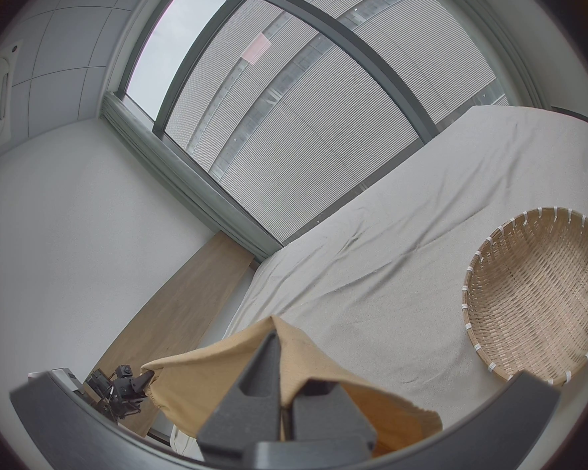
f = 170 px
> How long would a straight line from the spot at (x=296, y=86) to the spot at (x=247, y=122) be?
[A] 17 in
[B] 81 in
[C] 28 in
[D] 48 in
A
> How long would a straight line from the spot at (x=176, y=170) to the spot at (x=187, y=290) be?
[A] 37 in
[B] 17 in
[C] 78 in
A
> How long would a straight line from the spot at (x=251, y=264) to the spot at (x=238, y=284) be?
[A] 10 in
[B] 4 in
A
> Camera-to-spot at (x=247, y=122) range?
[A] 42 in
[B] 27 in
A
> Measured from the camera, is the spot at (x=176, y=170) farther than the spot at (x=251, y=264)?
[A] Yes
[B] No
B
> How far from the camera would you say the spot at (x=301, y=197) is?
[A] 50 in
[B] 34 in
A
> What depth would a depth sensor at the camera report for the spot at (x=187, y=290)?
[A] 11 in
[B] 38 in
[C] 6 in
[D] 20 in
B
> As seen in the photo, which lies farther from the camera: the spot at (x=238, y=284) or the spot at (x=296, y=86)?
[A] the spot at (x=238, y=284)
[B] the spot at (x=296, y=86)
A
